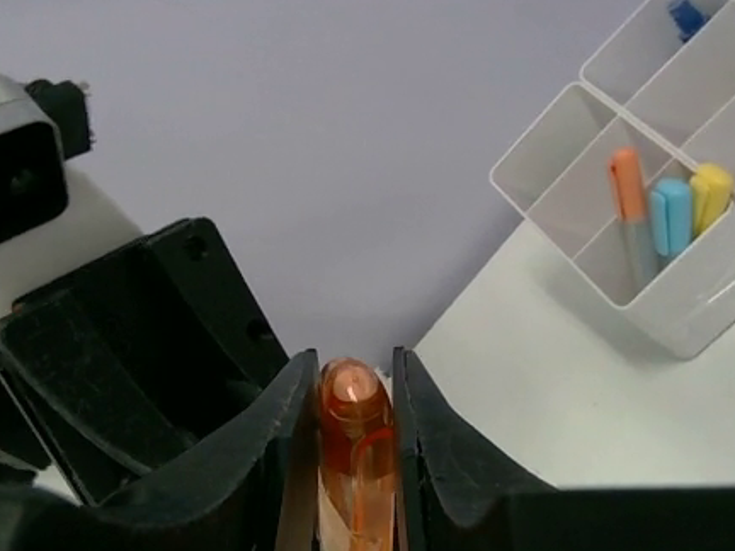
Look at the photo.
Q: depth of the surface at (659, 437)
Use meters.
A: 0.422 m from the camera.
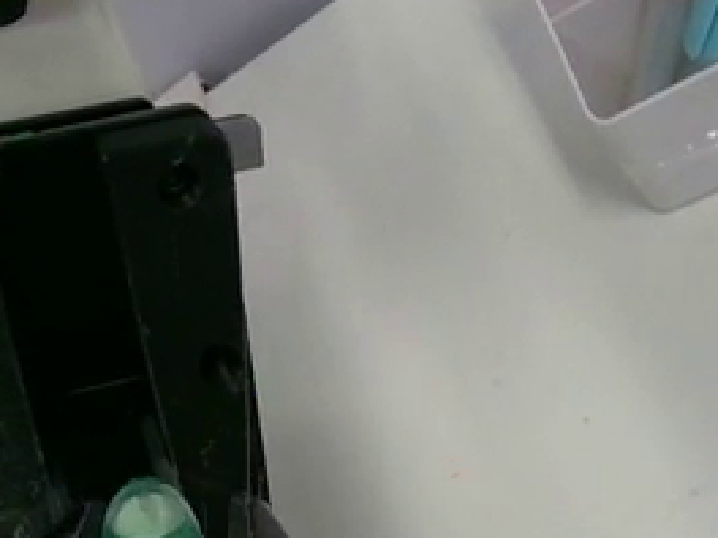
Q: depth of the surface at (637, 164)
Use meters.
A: 0.480 m from the camera.
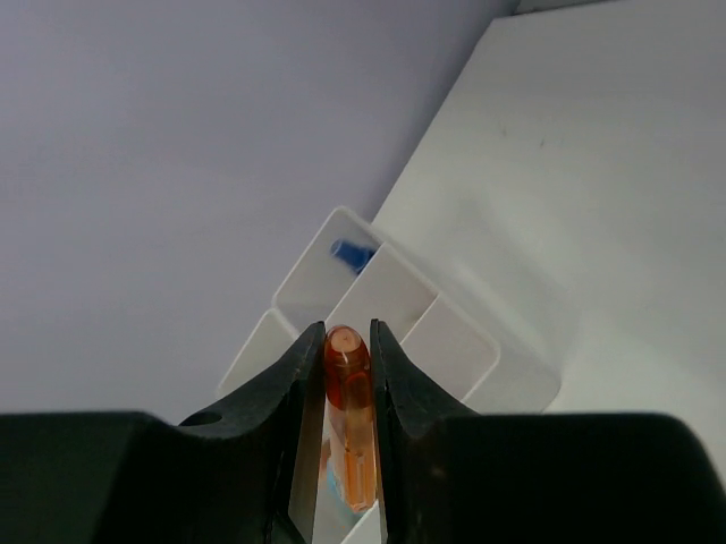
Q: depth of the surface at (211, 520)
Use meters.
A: 0.045 m from the camera.
